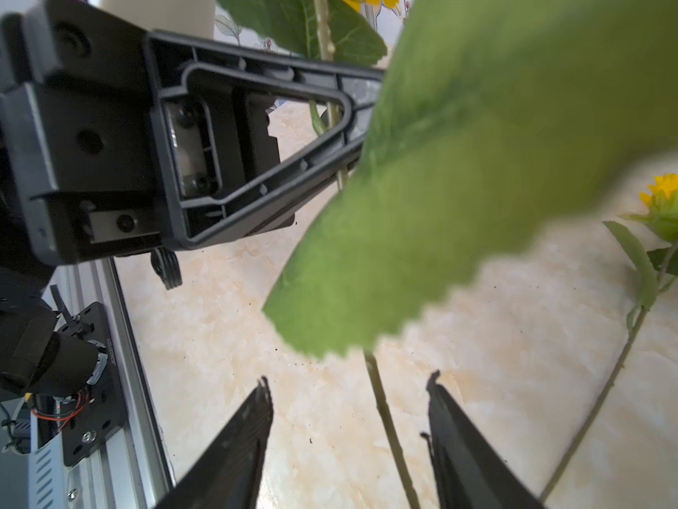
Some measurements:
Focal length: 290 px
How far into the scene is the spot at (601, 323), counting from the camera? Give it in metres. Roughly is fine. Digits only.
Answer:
0.27
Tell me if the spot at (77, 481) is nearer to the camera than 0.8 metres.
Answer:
yes
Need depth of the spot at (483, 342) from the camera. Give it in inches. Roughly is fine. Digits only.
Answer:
11
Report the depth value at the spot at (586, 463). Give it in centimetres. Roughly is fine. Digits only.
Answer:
23
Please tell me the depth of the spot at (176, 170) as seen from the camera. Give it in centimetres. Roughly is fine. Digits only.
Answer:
9
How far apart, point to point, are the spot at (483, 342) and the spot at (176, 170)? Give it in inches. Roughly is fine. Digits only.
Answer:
12
